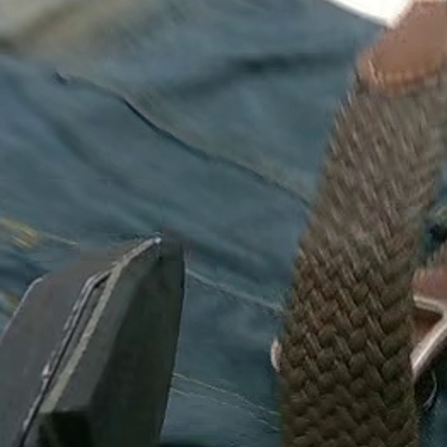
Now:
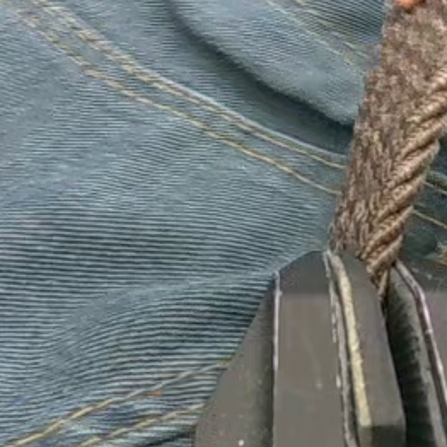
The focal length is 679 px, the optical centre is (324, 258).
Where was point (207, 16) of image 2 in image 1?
hidden
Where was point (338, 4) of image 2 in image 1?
hidden
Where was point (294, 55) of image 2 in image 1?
hidden
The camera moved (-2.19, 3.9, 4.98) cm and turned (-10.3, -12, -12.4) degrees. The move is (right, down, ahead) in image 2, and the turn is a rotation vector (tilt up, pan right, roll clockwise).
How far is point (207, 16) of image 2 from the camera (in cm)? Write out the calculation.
Match in image 1: hidden, so can't triangulate
Depth ≈ 16.5 cm
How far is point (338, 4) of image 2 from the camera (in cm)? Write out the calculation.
Match in image 1: hidden, so can't triangulate
Depth ≈ 17.3 cm
